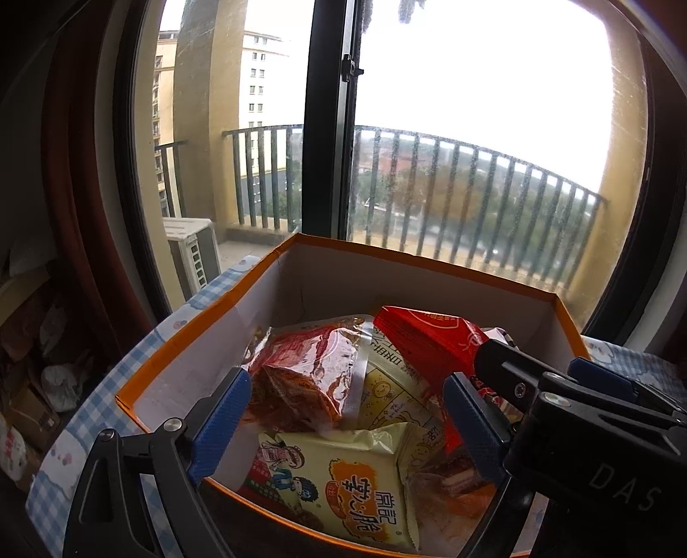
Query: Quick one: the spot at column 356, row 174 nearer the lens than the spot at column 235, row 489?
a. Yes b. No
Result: b.
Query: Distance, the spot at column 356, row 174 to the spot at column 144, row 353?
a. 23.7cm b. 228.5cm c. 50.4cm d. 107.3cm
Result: c.
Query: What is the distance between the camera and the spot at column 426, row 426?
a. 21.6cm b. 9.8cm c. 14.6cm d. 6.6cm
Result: c.
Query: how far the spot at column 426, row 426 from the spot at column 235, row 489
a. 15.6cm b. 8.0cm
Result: a.
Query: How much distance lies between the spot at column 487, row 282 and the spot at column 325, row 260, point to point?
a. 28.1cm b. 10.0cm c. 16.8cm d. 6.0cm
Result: c.
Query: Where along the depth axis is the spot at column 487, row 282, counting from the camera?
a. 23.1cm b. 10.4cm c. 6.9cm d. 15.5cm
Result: a.
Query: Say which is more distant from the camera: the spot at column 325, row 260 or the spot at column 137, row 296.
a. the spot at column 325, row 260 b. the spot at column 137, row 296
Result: b.
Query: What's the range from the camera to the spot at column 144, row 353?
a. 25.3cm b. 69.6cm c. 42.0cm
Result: a.
